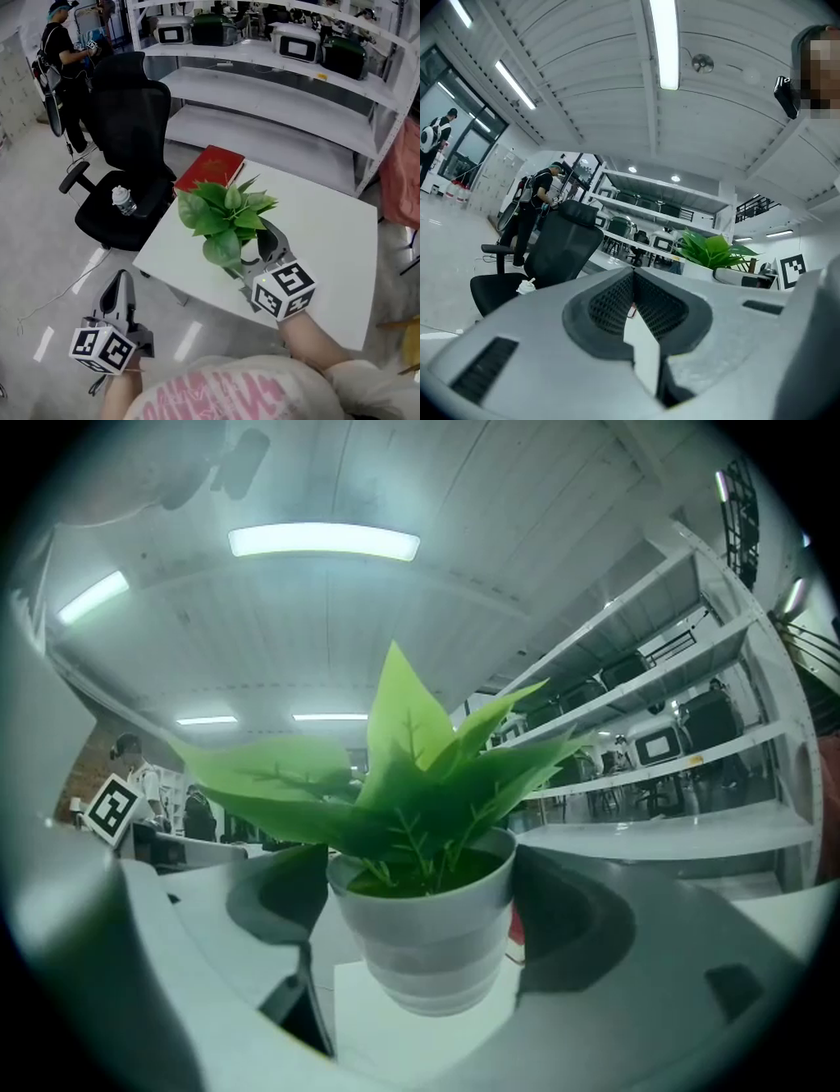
[request] how much further back is the spot at pixel (493, 655) compared to the spot at pixel (418, 597)
A rough figure will do. Tell me briefly.
[reply] 0.9 metres farther.
[request] How far off is the spot at pixel (549, 703) from whoever took this picture? A rough figure will do. Tell me briefly.
[reply] The camera is 1.2 metres from the spot at pixel (549, 703).
[request] How far is the spot at pixel (377, 606) away from the spot at pixel (465, 629)? A rough figure will do. Tell me briefly.
[reply] My estimate is 1.0 metres.
[request] Looking at this photo, what's the depth of the spot at pixel (465, 629)? A rough figure will do. Tell me briefly.
[reply] The spot at pixel (465, 629) sits about 2.0 metres away.
[request] What's the depth to the spot at pixel (556, 707)? A rough figure will do. Tell me briefly.
[reply] I'd estimate 1.2 metres.
[request] Tell me the distance between the spot at pixel (493, 655) and the spot at pixel (549, 703). A rough figure will do. Tell me briefly.
[reply] Around 1.5 metres, point to point.
